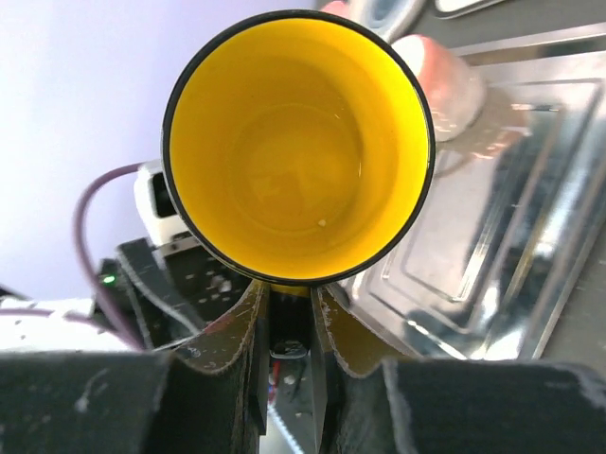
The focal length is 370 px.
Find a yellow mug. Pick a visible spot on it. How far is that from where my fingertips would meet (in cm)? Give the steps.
Where the fingertips would meet: pixel (293, 280), depth ≈ 14.9 cm
Yellow mug: pixel (299, 146), depth ≈ 15.0 cm
Forward = object depth - fingertip depth = 15.0 - 14.9 = 0.1 cm
Right of the fingertips ≈ 0.2 cm
Down from the fingertips ≈ -5.4 cm
Straight-line distance = √(forward² + right² + down²) = √(0.1² + 0.2² + (-5.4)²) = 5.4 cm
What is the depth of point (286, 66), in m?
0.13
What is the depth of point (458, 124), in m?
0.39
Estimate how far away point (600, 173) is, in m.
0.28
